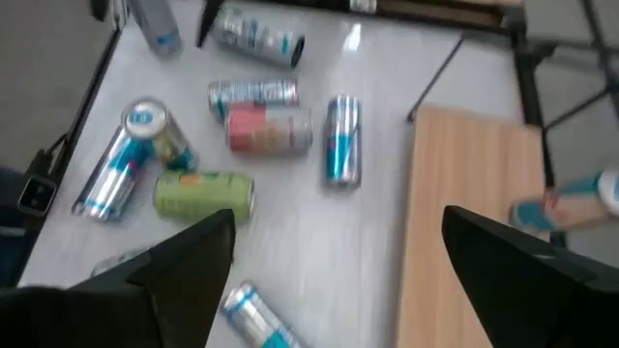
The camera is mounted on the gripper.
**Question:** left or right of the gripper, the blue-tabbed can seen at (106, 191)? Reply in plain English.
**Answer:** Left, that's it.

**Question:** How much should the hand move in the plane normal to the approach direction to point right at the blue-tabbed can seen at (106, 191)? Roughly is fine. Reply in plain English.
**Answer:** It's 0.27 m to the left and 0.11 m down in the gripper's frame.

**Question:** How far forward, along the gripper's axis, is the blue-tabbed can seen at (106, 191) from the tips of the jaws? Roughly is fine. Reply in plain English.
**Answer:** Looks like 0.27 m.

